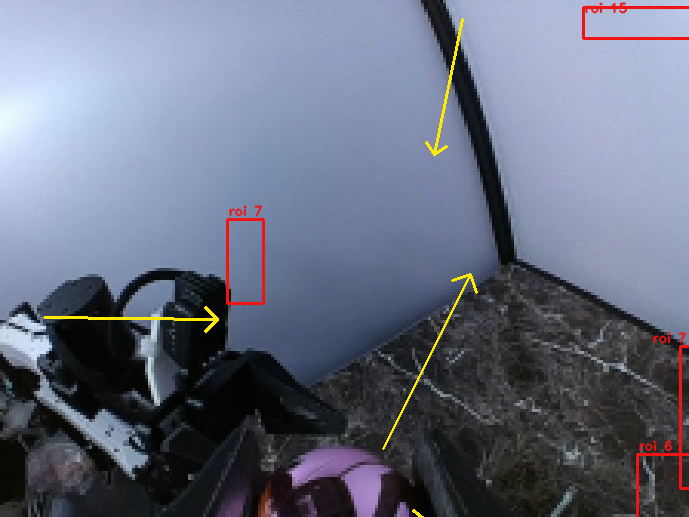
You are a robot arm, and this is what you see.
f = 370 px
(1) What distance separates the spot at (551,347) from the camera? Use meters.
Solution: approx. 0.510 m
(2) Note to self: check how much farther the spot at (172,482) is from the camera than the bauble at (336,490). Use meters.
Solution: approx. 0.113 m
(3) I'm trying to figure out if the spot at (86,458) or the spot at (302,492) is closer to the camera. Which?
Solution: the spot at (302,492)
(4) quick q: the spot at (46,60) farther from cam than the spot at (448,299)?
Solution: no
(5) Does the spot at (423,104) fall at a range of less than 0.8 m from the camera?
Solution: yes
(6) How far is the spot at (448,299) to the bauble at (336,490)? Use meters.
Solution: approx. 0.745 m
